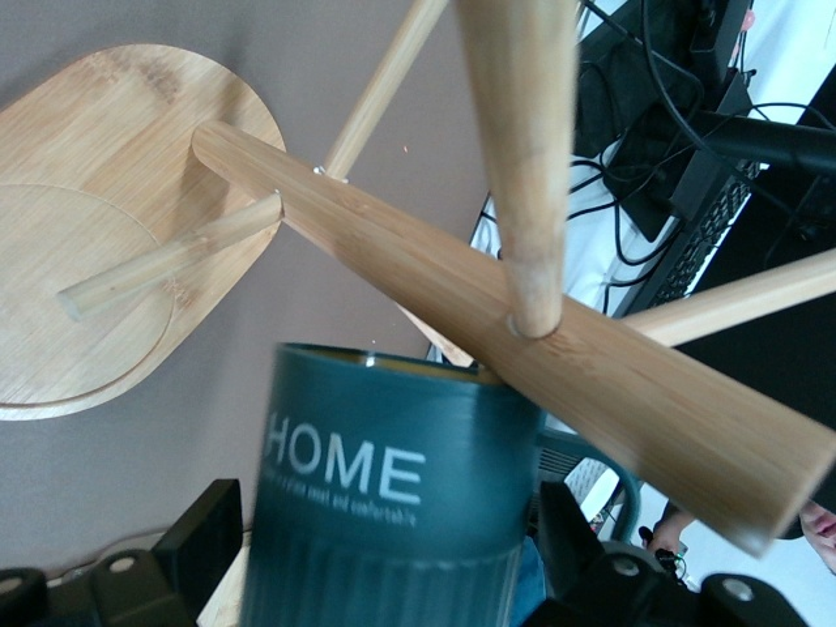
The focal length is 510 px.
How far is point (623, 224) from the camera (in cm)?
60.5
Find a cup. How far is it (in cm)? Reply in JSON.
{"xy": [399, 463], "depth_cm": 10.9}
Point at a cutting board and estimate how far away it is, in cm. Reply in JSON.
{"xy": [102, 179], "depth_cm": 24.3}
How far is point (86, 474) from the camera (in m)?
0.318
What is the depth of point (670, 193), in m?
0.566
